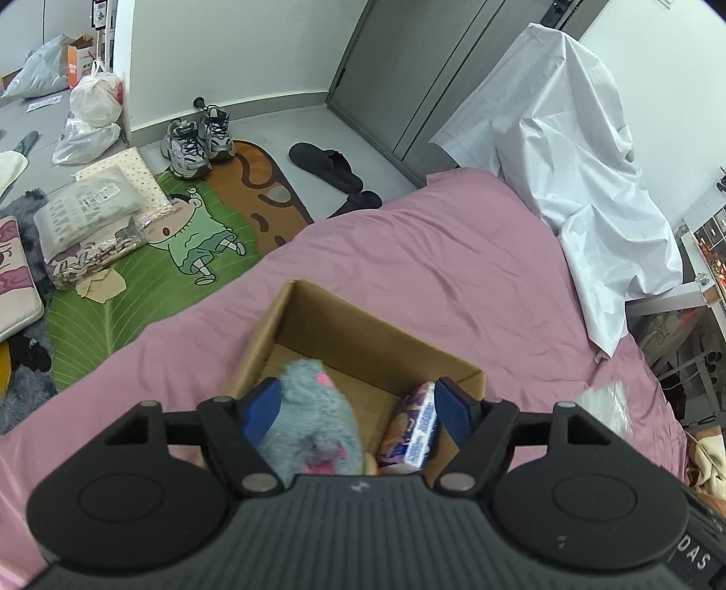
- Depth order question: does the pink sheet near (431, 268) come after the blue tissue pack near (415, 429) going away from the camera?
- yep
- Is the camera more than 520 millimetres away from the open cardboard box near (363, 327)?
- nope
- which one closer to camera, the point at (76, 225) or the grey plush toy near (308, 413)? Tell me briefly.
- The grey plush toy near (308, 413), by the look of it.
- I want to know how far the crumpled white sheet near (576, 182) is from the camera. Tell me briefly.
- The depth is 609 millimetres.
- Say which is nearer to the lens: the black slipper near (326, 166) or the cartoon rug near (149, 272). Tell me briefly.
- It looks like the cartoon rug is nearer.
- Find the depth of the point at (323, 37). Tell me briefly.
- About 1054 millimetres.
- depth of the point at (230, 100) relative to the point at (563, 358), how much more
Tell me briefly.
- 646 millimetres behind.
